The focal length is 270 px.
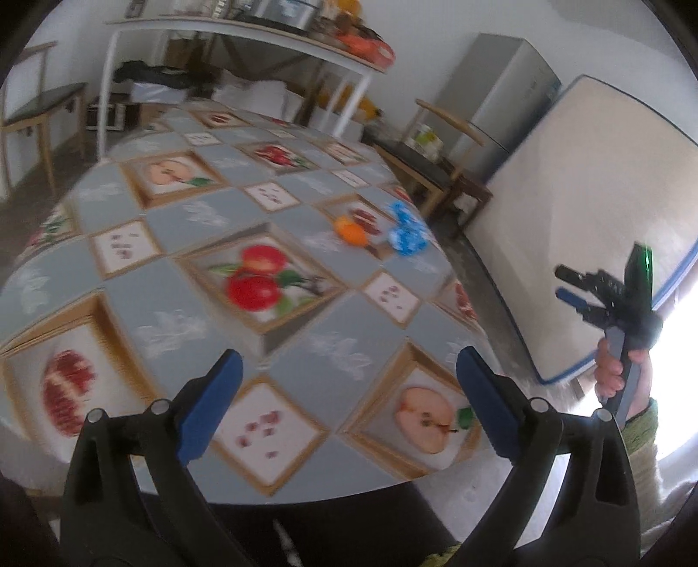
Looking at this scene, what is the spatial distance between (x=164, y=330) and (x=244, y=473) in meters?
0.117

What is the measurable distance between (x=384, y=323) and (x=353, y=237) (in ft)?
0.386

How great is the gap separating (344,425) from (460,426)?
12.6cm

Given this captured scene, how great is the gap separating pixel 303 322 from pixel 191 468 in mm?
154

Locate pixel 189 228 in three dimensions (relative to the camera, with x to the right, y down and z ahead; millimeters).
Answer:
(-166, -51, 239)

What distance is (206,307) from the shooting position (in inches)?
7.67

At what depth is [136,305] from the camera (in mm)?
161

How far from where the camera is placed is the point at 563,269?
25.4 centimetres

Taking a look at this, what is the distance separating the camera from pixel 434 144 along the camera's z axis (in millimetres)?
1758

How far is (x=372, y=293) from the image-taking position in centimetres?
29.8

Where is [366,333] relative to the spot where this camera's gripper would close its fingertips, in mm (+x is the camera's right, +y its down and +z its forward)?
(16, 19, 125)

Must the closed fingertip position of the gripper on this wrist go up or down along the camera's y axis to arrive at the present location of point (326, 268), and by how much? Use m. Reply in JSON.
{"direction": "up", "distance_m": 0.044}

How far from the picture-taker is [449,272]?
15.88 inches

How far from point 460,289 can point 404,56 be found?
2.246m

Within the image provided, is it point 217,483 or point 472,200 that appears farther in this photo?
point 472,200

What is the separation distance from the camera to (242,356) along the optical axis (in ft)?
0.602

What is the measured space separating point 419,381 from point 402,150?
4.155 ft

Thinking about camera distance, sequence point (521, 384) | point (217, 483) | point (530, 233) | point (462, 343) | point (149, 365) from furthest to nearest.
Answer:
point (530, 233)
point (521, 384)
point (462, 343)
point (149, 365)
point (217, 483)

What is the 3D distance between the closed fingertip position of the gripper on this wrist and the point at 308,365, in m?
0.089

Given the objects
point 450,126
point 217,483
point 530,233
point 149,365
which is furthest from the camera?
point 450,126

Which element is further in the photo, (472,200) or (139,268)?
(472,200)

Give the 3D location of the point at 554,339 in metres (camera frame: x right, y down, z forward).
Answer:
(1.154, 0.351, 1.163)

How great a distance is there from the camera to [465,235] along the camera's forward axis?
192.6cm

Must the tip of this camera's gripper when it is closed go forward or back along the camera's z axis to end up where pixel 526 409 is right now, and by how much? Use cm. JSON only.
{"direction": "back", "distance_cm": 6.6}

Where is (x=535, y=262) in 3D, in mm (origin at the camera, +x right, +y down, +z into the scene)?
(1137, -91, 1365)

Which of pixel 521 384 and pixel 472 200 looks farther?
pixel 472 200

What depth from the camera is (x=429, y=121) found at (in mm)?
1985
